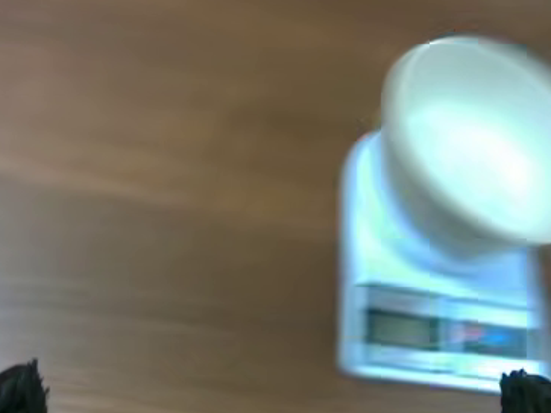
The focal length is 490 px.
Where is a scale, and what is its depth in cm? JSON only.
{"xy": [443, 319], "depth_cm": 34.7}
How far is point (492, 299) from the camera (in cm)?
36.4
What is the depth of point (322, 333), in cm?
33.9
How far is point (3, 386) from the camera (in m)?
0.083
